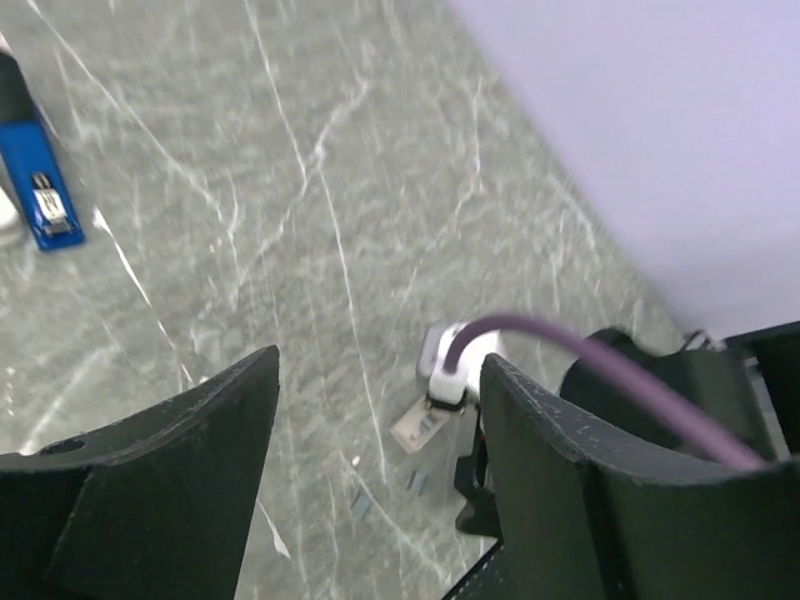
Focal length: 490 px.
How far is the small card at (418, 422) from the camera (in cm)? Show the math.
True span ≈ 3.4 cm
Endpoints: (407, 411), (432, 437)
Span in the image = √((432 − 407)² + (437 − 411)²) = 36 px
Depth = focal length × true span ÷ span in the image = 490 × 3.4 ÷ 36 = 46.3 cm
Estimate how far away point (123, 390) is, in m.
0.364
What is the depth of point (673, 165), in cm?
65.0
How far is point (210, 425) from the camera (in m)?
0.096
